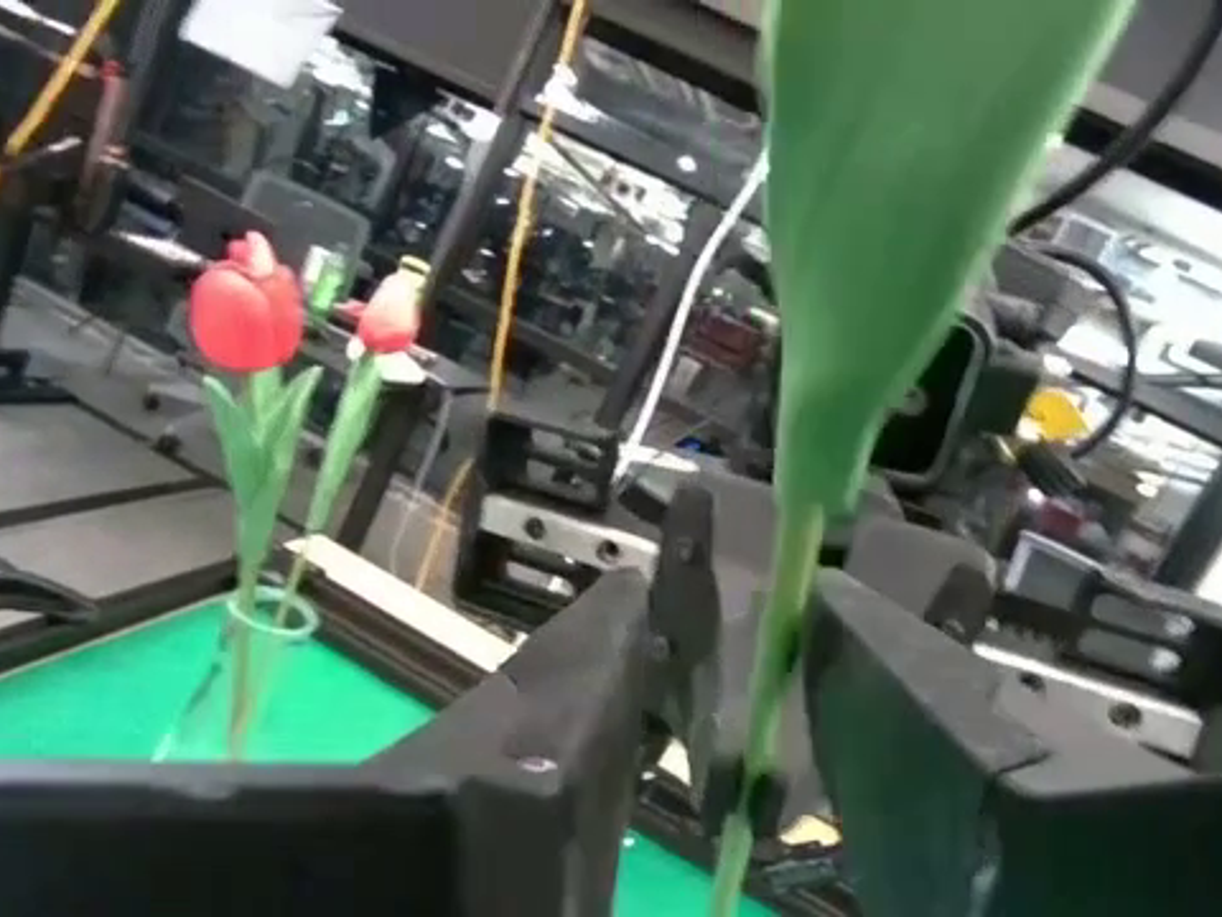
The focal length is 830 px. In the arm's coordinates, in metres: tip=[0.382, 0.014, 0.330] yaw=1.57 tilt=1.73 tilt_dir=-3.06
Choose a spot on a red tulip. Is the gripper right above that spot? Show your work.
Red tulip: at (245, 309)
Going straight down, the gripper lands at: (722, 610)
Offset right in the image ≈ -0.172 m
Offset up in the image ≈ 0.229 m
Image right, in the arm's axes = (cos(yaw), sin(yaw)) = (cos(1.57), sin(1.57)) = (0.001, 1.000)
Image up, in the arm's axes = (-sin(yaw), cos(yaw)) = (-1.000, 0.001)
Move = offset right × image right + offset up × image up = -0.172 × (0.001, 1.000) + 0.229 × (-1.000, 0.001) = (-0.229, -0.172) m
Goal = tip + move = (0.382, 0.014) + (-0.229, -0.172) = (0.153, -0.158) m
Length of the move = √((-0.229)² + (-0.172)²) = 0.286 m
Lined up (within 0.02 m)? 0.286 ≥ 0.02, so no
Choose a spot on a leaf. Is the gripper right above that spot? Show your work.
Leaf: at (360, 403)
Going straight down, the gripper lands at: (722, 610)
Offset right in the image ≈ -0.147 m
Offset up in the image ≈ 0.346 m
Image right, in the arm's axes = (cos(yaw), sin(yaw)) = (cos(1.57), sin(1.57)) = (0.001, 1.000)
Image up, in the arm's axes = (-sin(yaw), cos(yaw)) = (-1.000, 0.001)
Move = offset right × image right + offset up × image up = -0.147 × (0.001, 1.000) + 0.346 × (-1.000, 0.001) = (-0.346, -0.147) m
Goal = tip + move = (0.382, 0.014) + (-0.346, -0.147) = (0.036, -0.133) m
Length of the move = √((-0.346)² + (-0.147)²) = 0.376 m
Lined up (within 0.02 m)? 0.376 ≥ 0.02, so no
